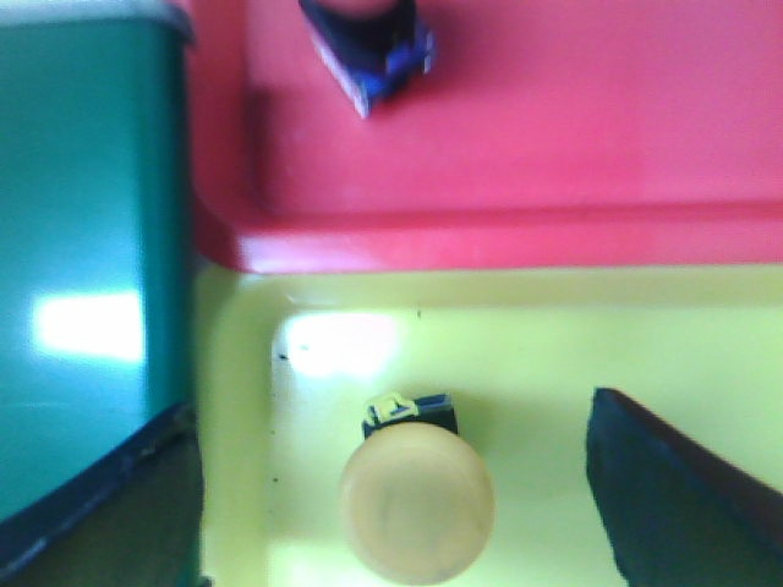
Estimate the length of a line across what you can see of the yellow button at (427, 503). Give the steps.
Actual size ≈ 3.6 cm
Endpoints: (340, 503), (493, 503)
Size in the image = 493 - 340 = 153 px
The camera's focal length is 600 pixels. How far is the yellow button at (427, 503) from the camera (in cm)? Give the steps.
Depth = focal length × actual size / size in the image = 600 × 3.6 / 153 = 14.1 cm
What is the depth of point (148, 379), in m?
0.151
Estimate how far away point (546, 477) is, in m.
0.211
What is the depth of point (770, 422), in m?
0.207
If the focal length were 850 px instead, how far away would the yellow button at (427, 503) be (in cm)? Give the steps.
Depth = focal length × actual size / size in the image = 850 × 3.6 / 153 = 20.0 cm
